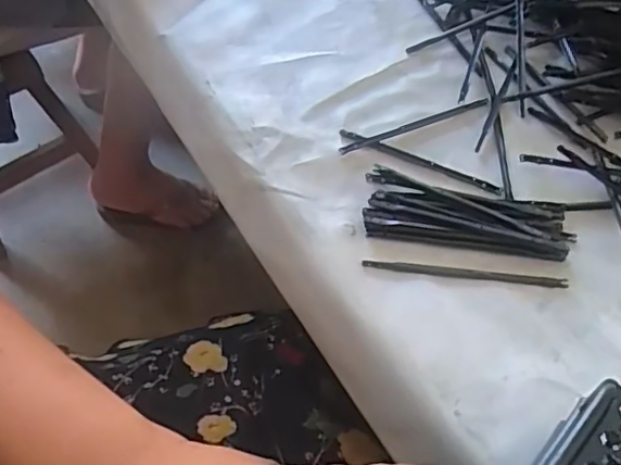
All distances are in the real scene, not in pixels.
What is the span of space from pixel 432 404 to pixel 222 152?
10.25 inches

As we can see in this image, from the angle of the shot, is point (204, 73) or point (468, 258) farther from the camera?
point (204, 73)

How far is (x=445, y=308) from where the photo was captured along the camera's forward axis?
0.400 metres

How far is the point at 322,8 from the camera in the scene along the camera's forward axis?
1.920 ft

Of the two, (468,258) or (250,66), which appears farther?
(250,66)

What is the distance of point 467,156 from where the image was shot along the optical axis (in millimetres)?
476

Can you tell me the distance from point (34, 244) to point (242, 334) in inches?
27.38

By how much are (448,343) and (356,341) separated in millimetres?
59

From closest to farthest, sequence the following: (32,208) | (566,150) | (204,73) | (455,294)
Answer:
(455,294), (566,150), (204,73), (32,208)

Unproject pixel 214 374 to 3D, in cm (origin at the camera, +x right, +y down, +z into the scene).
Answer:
(-7.1, 10.4, 45.4)

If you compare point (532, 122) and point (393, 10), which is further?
point (393, 10)

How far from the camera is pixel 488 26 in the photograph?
54.9 cm

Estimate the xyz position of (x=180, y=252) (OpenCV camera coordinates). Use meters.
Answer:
(-0.225, 0.035, 1.069)

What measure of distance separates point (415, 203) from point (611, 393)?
19.5 cm

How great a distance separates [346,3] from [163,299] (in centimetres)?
64.8

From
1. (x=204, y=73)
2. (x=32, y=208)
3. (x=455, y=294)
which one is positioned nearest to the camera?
(x=455, y=294)

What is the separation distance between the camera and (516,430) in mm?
352

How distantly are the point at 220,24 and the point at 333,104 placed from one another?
14.3 cm

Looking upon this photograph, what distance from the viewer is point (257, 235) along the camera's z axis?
0.470 metres

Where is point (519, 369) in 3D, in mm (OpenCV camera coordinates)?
(127, 83, 375)

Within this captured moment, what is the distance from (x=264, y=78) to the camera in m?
0.536

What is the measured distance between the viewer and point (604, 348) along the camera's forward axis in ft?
1.248

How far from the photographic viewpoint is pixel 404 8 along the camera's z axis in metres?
0.579
